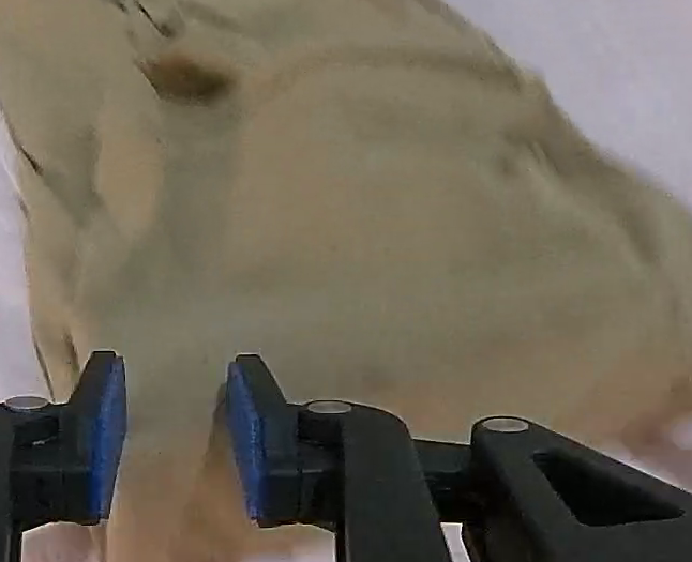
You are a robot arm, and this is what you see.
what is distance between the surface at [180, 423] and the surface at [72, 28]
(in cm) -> My estimate is 23.3 cm.
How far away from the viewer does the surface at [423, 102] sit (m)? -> About 0.315 m from the camera.
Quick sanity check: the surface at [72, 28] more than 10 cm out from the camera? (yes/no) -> Yes
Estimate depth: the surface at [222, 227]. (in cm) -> That's 26.8 cm.
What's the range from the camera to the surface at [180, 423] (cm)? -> 19.8 cm or so.
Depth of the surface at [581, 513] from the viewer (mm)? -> Estimated at 90 mm.
